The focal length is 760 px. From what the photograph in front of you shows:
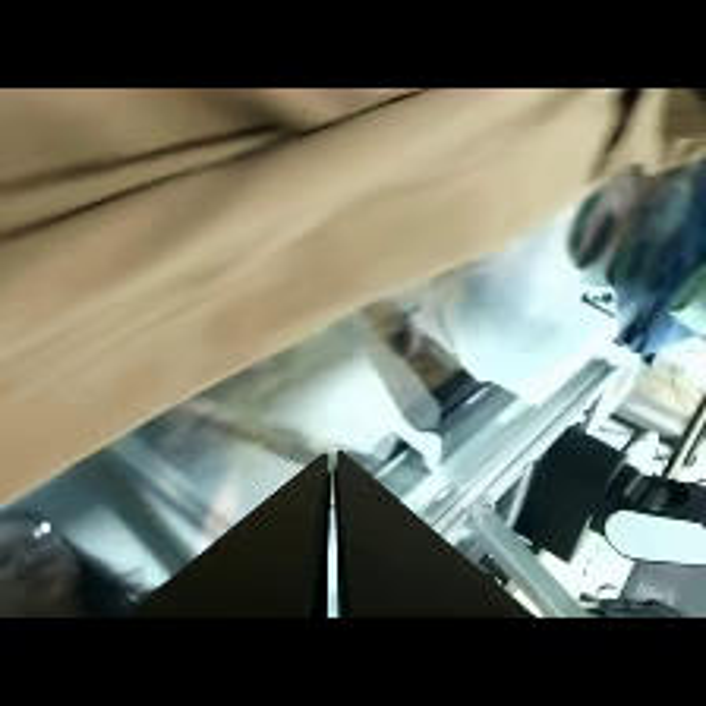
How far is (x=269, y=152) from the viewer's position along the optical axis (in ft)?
0.88

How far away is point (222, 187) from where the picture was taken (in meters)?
0.26

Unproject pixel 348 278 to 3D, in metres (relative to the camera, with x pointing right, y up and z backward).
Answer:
(0.009, 0.039, -0.346)

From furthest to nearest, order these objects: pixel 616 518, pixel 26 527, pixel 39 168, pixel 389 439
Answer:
1. pixel 616 518
2. pixel 389 439
3. pixel 26 527
4. pixel 39 168

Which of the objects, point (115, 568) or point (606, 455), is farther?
point (606, 455)

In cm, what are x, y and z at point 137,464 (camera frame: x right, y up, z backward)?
(-8.0, -4.2, -31.7)

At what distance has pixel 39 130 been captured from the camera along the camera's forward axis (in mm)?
195

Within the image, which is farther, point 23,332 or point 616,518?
point 616,518

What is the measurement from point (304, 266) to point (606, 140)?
28.3 cm

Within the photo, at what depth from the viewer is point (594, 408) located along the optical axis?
0.92 meters

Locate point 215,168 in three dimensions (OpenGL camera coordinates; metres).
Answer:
(-0.037, 0.065, -0.251)

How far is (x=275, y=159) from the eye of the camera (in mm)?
271

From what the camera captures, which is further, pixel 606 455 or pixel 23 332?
pixel 606 455

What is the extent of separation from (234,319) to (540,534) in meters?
0.64

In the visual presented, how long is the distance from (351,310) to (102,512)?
0.476 ft

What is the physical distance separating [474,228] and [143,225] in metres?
0.23

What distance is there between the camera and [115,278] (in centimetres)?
24.0

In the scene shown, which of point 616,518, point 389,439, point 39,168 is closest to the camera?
point 39,168

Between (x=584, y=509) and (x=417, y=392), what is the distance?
353 millimetres

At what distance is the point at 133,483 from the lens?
321mm

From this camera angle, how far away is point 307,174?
28.8cm

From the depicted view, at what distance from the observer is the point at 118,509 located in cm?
32.1

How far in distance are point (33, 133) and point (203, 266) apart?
0.278 feet
